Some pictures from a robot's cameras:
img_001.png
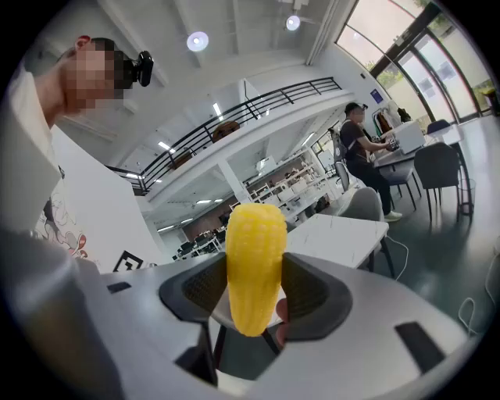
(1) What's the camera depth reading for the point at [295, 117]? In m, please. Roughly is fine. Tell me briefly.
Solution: Maybe 2.7 meters.
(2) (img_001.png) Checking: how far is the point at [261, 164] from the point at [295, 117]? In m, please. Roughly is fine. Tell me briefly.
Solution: roughly 1.6 meters
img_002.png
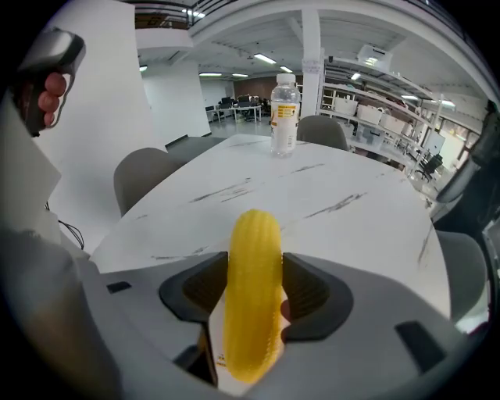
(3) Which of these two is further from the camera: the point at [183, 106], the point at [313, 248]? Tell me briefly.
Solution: The point at [183, 106] is further away.
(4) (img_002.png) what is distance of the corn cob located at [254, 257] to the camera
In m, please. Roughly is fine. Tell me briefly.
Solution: Estimated at 0.1 meters.
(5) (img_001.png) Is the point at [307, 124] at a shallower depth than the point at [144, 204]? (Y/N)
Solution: N
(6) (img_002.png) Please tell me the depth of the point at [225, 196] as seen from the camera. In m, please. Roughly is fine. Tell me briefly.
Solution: Its depth is about 0.2 meters.
